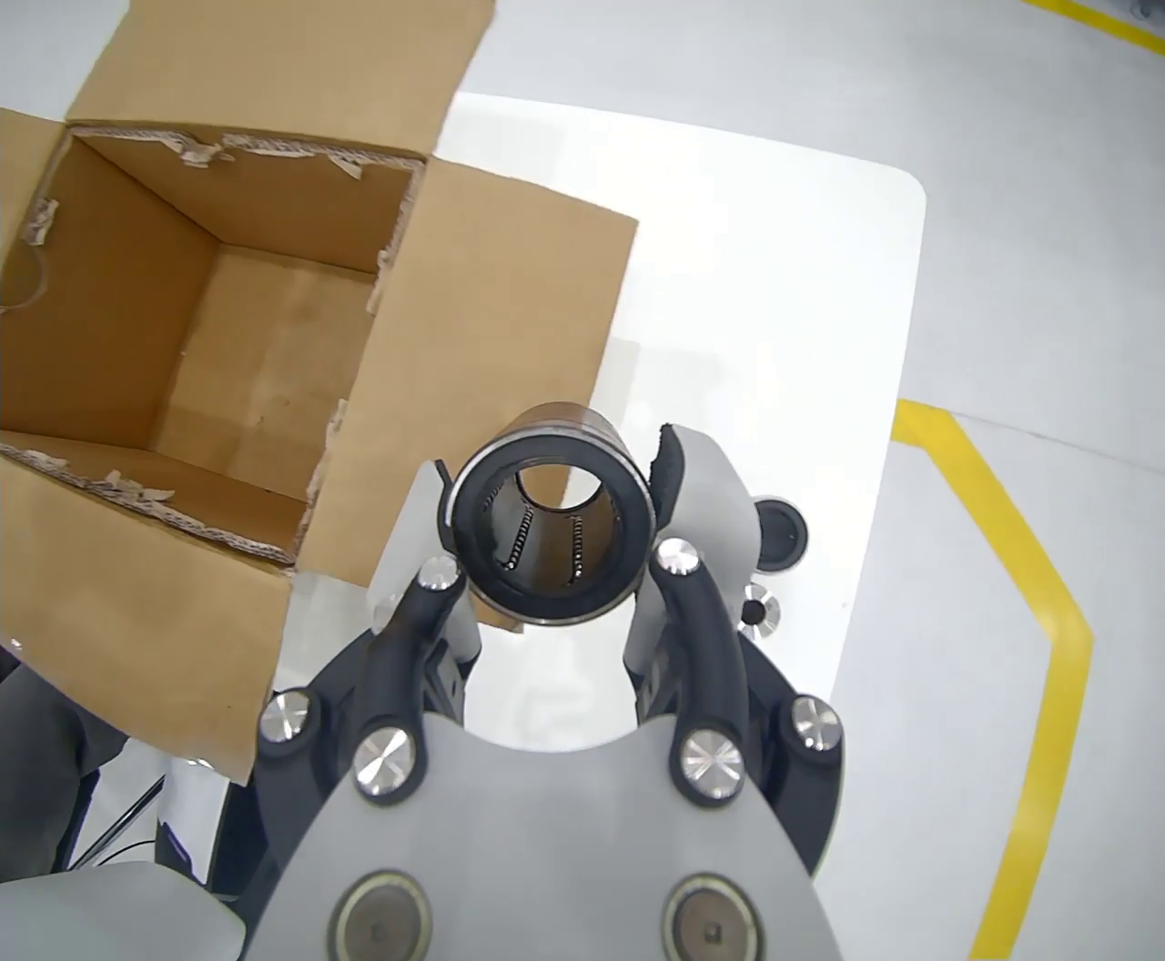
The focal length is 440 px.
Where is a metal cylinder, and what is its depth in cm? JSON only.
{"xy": [543, 561], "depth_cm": 11.0}
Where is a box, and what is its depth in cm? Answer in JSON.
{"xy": [260, 308], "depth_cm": 40.6}
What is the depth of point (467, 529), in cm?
10.1
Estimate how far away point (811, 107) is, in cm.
100.7
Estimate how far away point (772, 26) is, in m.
1.048
